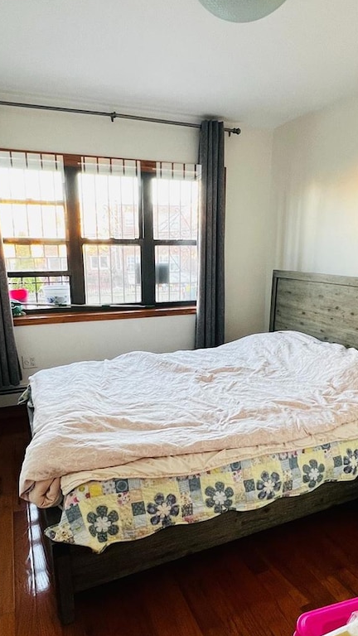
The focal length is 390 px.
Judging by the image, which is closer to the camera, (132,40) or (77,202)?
(132,40)

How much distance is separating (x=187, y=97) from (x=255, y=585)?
3199mm

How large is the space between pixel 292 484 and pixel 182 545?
559 mm

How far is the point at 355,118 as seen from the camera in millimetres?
2882

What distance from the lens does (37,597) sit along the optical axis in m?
1.60

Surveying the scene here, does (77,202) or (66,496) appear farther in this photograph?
(77,202)

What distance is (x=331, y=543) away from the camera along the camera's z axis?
73.7 inches

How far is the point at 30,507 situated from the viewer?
2.21 meters

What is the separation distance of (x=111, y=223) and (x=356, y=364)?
91.8 inches

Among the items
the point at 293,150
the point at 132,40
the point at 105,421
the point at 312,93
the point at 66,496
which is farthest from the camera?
the point at 293,150

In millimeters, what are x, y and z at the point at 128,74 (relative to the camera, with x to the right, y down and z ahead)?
(-324, -1583, 2677)

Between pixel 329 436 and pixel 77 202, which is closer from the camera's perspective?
pixel 329 436

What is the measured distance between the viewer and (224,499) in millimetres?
1589

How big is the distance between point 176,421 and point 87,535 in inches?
25.7

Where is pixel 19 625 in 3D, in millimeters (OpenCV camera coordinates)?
(-623, 1207, 1465)

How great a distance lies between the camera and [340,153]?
3.02 meters

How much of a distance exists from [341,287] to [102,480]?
2223 millimetres

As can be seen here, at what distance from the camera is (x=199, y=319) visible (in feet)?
12.1

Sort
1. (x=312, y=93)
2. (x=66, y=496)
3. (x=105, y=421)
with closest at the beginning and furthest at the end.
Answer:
(x=66, y=496)
(x=105, y=421)
(x=312, y=93)

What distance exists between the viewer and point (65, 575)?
1.40 m

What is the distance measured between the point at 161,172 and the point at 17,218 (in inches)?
50.5

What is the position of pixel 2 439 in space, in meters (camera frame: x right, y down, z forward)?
(-1.36, 0.94, 2.98)

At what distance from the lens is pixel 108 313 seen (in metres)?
3.57
